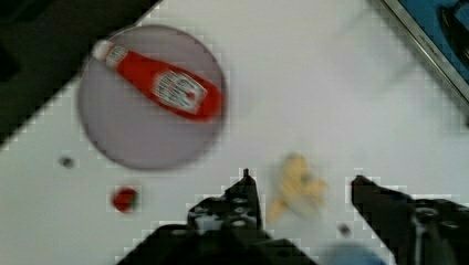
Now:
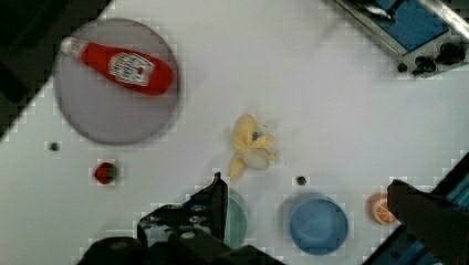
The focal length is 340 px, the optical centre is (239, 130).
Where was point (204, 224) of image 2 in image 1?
on the gripper
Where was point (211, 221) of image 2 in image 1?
on the gripper
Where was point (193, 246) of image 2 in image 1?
on the gripper
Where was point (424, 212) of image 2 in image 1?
on the gripper
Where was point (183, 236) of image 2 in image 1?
on the gripper
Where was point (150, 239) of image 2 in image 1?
on the gripper
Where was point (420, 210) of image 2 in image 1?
on the gripper
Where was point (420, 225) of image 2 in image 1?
on the gripper
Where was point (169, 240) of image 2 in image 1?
on the gripper
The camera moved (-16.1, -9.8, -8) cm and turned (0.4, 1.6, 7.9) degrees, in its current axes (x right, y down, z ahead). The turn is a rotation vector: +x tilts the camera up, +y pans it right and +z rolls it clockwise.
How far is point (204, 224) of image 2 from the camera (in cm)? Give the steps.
Same point in image 1: it moves with the camera, so can't triangulate
Depth by eye ≈ 11.2 cm
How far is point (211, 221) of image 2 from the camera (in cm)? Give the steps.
Same point in image 1: it moves with the camera, so can't triangulate
Depth by eye ≈ 11.5 cm
